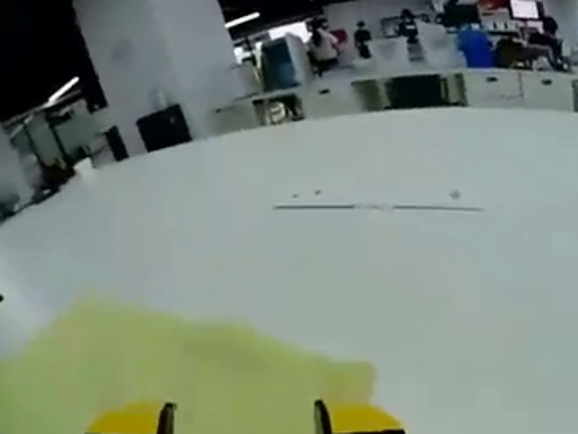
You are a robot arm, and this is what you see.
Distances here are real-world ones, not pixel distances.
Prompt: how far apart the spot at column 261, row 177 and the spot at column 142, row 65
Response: 278 cm

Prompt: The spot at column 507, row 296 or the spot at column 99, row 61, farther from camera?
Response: the spot at column 99, row 61

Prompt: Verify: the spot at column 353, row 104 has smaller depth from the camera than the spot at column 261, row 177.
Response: no

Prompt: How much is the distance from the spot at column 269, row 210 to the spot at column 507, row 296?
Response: 34 cm

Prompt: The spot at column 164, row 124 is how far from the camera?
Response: 262 cm

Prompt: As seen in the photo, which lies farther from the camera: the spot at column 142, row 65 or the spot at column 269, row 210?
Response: the spot at column 142, row 65

